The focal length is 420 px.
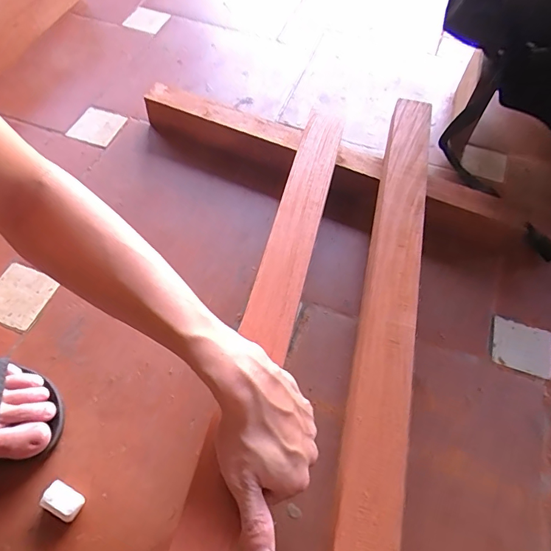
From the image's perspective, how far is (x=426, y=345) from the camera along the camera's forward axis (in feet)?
1.662

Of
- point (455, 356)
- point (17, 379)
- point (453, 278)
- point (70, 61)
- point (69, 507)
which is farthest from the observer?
point (70, 61)

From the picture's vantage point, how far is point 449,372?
48.7cm

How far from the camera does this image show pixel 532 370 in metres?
0.502

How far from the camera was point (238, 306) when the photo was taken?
1.708 ft

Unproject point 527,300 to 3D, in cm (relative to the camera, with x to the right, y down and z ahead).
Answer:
(32.6, 3.2, 54.3)

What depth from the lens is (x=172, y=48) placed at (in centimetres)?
74.4

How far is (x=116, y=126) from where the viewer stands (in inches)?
25.98

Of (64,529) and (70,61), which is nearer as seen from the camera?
(64,529)

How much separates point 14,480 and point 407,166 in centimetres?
54.8

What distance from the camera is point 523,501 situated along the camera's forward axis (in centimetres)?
42.7

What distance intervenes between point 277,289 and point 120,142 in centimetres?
38.9

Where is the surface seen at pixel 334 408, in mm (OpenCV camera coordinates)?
(65, 147, 465)

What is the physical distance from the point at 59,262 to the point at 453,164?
566mm

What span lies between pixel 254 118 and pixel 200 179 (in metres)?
0.117

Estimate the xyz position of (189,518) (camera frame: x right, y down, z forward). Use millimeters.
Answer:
(-66, 186, 322)

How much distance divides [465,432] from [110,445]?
377 mm

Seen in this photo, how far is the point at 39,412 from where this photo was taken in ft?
1.400

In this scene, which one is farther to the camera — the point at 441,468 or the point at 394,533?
the point at 441,468

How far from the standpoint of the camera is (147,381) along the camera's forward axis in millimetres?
474

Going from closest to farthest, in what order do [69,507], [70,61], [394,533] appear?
[394,533]
[69,507]
[70,61]

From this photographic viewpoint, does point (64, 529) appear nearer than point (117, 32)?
Yes

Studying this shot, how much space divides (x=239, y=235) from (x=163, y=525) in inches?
13.86
